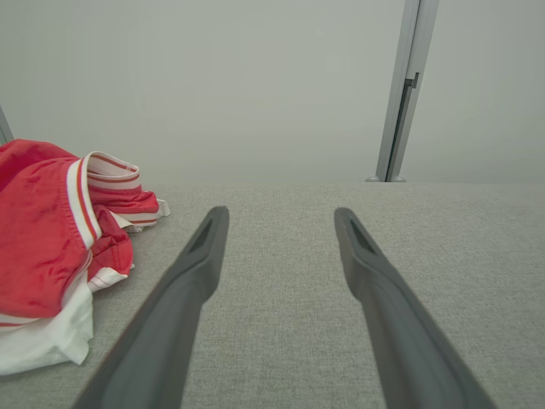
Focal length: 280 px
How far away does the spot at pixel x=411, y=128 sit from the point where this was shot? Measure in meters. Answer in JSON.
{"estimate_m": 0.67}
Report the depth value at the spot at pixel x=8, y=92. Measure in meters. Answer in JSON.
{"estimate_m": 0.69}
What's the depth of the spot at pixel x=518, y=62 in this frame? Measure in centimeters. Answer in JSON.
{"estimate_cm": 57}
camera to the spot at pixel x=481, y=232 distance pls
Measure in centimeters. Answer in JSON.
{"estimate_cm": 30}
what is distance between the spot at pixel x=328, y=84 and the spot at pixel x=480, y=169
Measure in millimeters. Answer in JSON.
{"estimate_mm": 477}
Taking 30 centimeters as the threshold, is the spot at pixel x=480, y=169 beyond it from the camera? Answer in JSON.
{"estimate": true}
